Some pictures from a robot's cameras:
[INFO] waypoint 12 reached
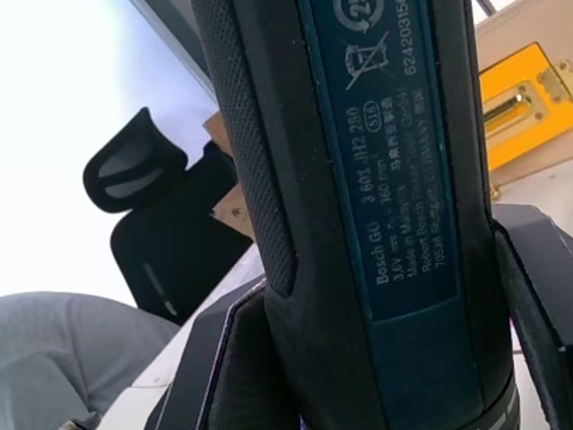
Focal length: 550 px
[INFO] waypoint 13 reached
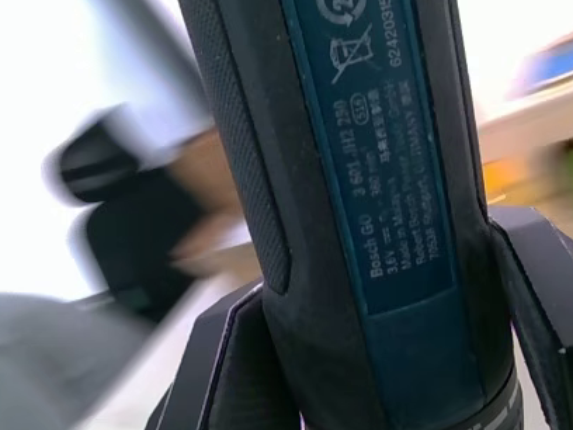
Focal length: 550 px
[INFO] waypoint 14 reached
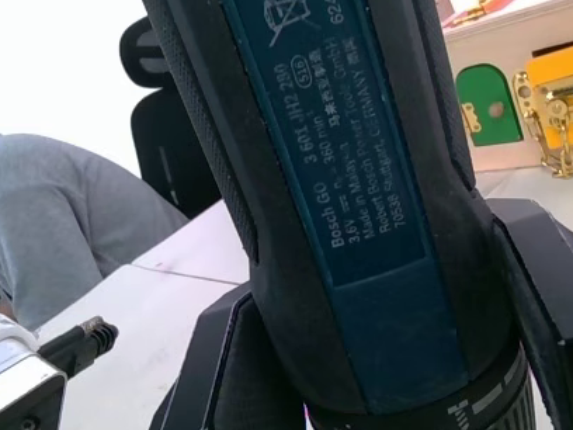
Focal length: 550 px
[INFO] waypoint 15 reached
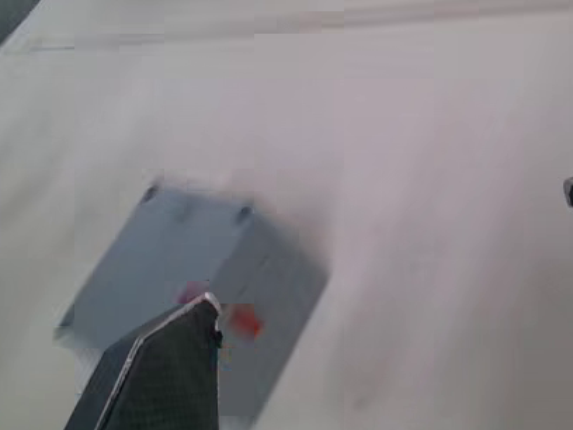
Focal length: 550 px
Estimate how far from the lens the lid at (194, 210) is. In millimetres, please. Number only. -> 198
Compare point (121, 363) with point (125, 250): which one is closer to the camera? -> point (121, 363)
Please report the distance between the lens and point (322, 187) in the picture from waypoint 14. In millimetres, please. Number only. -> 64
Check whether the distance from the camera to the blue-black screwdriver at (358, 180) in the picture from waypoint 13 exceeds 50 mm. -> yes
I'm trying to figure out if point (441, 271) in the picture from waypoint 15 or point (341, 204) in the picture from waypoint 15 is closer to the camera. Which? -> point (441, 271) in the picture from waypoint 15
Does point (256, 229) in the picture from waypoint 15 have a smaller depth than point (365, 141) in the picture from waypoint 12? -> no
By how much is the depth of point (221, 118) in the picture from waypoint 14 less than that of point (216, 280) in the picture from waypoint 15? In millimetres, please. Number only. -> 112
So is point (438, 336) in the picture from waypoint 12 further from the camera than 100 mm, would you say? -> no
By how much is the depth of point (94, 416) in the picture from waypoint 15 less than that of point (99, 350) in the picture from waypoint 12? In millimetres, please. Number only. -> 892
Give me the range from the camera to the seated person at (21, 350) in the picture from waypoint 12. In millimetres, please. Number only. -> 936
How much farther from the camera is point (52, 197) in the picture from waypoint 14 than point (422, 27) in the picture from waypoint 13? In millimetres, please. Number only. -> 844
